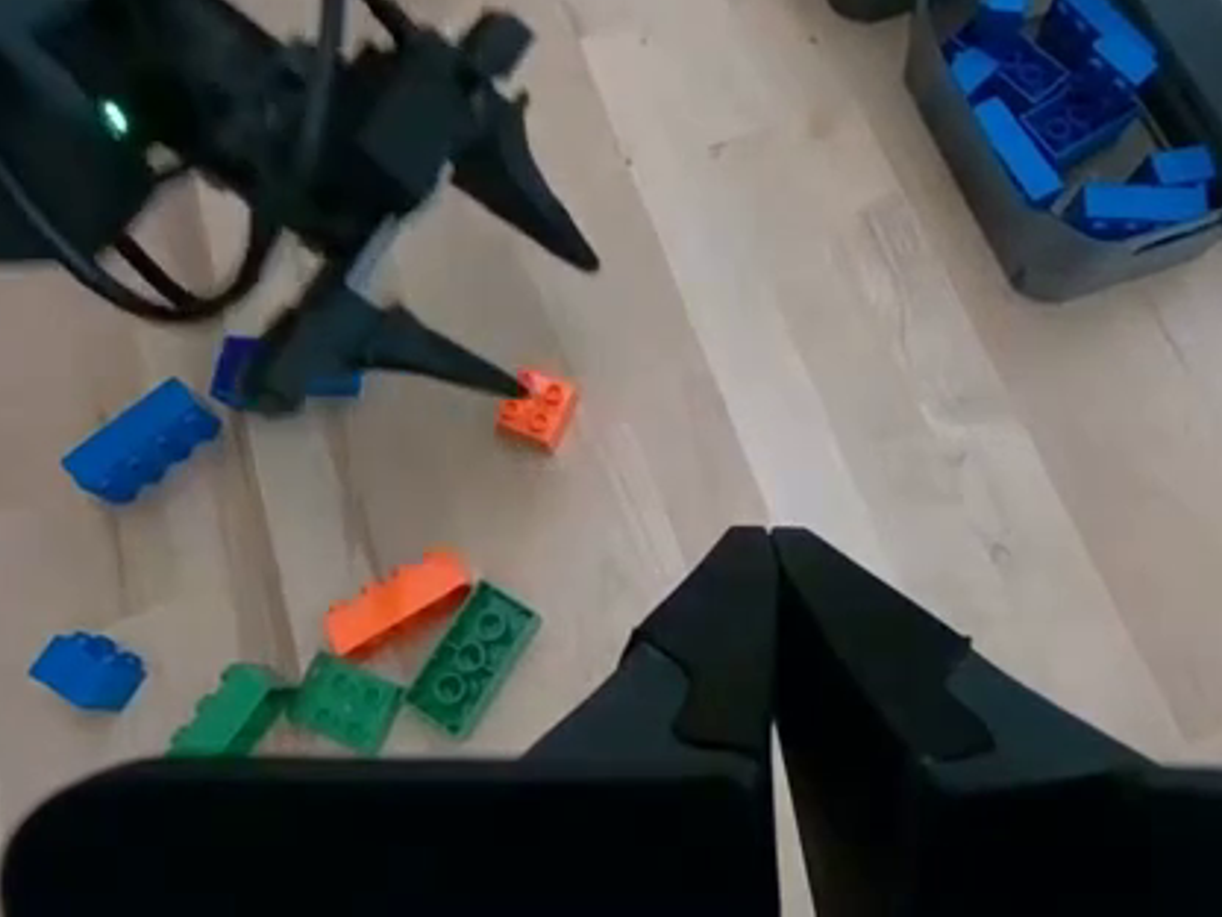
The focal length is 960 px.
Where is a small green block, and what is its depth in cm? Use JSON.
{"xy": [242, 709], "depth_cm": 41.0}
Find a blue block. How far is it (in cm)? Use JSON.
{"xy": [148, 436], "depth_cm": 45.2}
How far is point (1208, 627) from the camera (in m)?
0.454
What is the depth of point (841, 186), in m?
0.538
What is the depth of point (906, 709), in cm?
6.5
